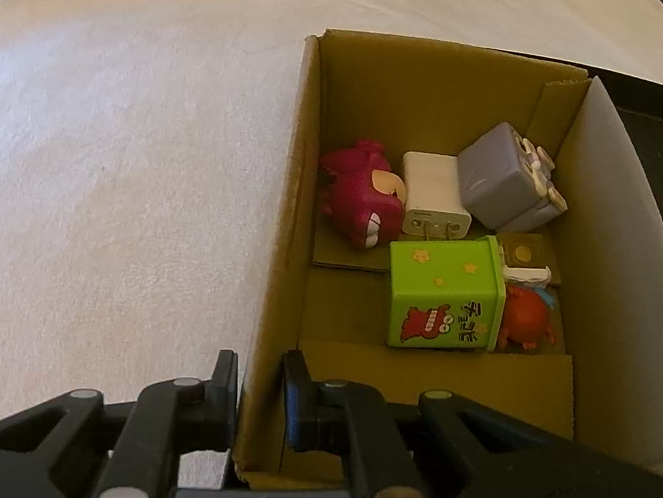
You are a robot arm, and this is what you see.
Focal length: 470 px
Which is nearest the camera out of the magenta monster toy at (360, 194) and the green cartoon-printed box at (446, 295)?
The green cartoon-printed box is closest.
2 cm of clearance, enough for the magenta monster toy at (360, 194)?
no
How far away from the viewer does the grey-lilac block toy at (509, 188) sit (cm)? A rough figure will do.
I'd estimate 20 cm.
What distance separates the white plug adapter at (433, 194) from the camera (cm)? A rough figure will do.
Roughly 22 cm from the viewpoint.
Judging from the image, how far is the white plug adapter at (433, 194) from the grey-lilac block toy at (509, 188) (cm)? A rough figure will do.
The distance is about 4 cm.
